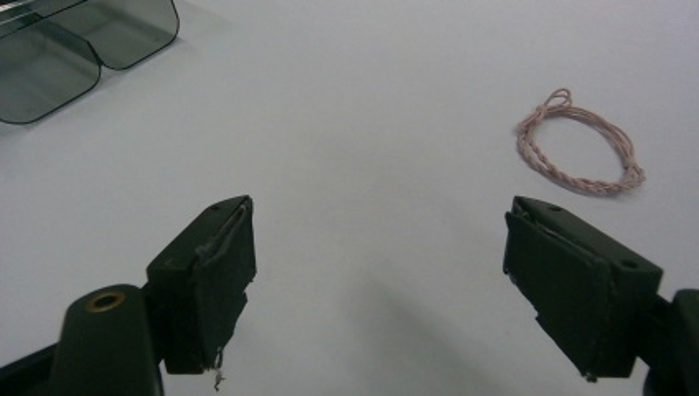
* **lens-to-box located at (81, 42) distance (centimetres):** 20.5
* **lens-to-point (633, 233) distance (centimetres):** 15.9
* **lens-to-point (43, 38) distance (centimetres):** 22.2
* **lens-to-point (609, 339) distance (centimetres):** 6.7
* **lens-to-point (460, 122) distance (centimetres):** 20.0
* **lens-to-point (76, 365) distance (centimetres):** 4.9
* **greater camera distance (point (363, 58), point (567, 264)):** point (363, 58)
